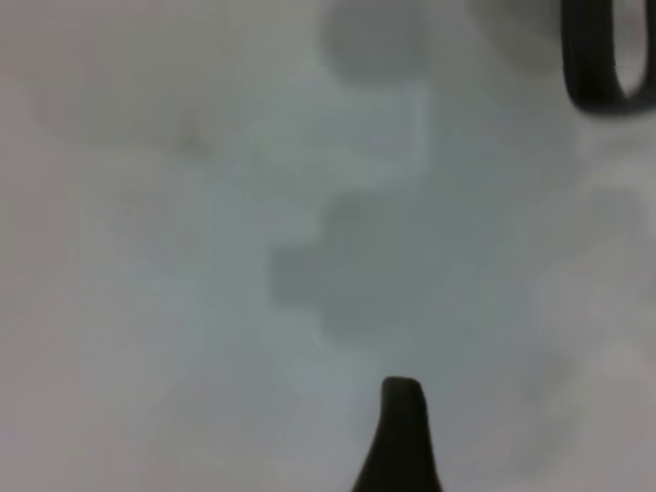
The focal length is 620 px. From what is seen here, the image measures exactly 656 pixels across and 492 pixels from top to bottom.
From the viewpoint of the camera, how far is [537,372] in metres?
0.251

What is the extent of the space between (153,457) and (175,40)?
0.164 meters

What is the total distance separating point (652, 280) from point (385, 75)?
0.425ft

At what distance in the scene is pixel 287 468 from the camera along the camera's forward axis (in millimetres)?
260

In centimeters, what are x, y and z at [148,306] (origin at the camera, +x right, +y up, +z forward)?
(-6.7, -2.1, 24.1)

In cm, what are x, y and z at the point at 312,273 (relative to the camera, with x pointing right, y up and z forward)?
(-0.4, -0.8, 23.9)

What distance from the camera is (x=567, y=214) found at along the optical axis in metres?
0.235

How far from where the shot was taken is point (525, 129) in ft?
0.745

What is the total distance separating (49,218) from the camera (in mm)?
232

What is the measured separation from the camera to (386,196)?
0.232 meters

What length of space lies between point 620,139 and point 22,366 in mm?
242

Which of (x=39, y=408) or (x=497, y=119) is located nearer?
(x=497, y=119)

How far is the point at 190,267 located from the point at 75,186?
0.050 meters

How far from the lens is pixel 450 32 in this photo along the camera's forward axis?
21.8 cm

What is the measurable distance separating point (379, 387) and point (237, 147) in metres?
0.110

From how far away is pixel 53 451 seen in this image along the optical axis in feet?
0.838

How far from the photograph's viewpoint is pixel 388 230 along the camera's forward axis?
0.235m

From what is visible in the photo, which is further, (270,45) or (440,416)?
(440,416)

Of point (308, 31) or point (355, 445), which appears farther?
point (355, 445)

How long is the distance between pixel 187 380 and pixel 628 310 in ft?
0.576

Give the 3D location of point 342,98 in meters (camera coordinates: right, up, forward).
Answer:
(0.007, 0.055, 0.223)
